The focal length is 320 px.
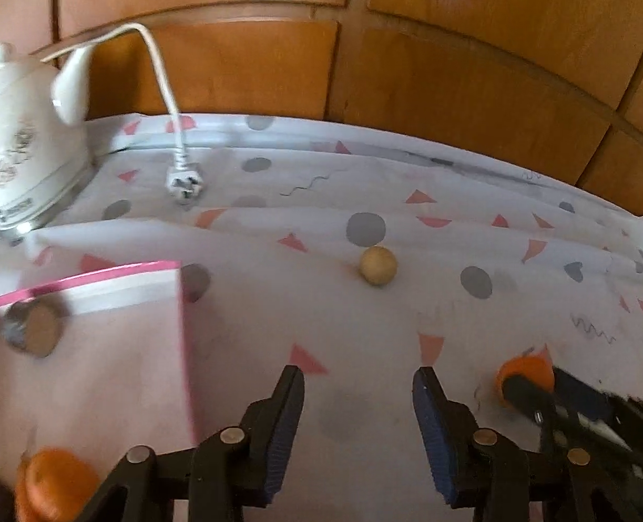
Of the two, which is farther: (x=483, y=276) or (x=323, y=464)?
(x=483, y=276)

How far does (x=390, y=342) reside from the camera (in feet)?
0.64

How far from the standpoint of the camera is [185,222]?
0.780 feet

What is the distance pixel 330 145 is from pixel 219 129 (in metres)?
0.12

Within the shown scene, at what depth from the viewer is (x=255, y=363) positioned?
173 millimetres

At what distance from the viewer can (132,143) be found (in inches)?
12.37

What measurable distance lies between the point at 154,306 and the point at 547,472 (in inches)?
8.26

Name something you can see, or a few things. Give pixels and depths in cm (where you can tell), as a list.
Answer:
- white electric kettle (18, 143)
- tangerine (58, 488)
- small yellow fruit (377, 265): 22.0 cm
- pink-rimmed tray (177, 335)

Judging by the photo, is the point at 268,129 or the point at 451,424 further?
the point at 268,129

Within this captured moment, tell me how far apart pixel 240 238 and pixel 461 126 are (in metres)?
0.29

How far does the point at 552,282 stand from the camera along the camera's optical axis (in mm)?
254

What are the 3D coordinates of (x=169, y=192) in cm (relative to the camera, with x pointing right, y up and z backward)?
(-14.1, 6.5, -27.1)

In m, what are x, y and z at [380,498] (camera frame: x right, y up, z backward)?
(0.027, -0.119, -0.128)

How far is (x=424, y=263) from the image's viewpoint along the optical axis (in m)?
0.24

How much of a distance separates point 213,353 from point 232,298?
4.0 centimetres

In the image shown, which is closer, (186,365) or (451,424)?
(451,424)

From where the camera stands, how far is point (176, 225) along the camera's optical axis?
0.719 ft

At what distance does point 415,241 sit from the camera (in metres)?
0.25
